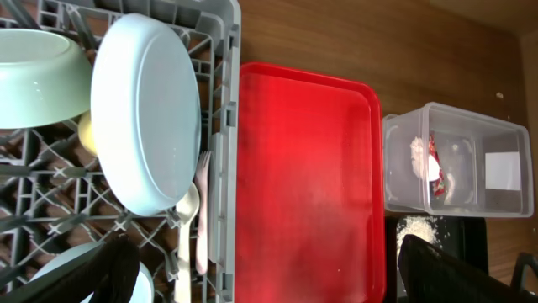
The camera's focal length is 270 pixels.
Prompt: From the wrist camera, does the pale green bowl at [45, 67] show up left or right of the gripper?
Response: Looks like left.

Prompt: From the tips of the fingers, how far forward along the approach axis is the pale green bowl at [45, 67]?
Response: Close to 16.0 centimeters.

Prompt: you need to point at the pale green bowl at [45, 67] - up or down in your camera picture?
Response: It's up.

